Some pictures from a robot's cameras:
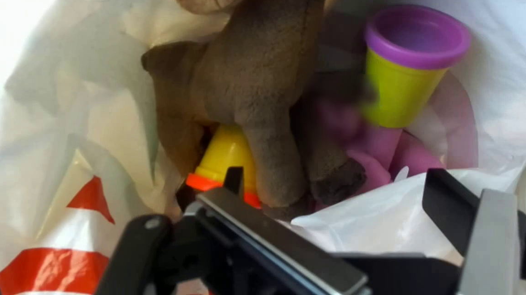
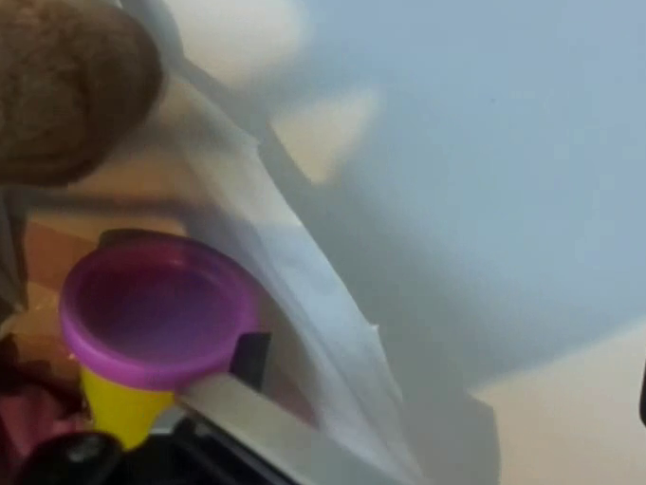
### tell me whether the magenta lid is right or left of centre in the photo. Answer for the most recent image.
left

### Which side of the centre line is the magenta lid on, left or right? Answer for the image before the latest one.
right

